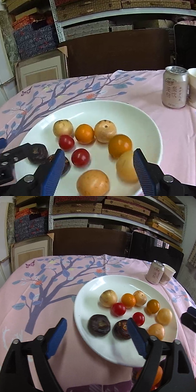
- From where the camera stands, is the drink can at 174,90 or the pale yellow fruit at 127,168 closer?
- the pale yellow fruit
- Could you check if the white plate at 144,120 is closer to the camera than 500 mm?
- yes
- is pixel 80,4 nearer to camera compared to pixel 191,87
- no
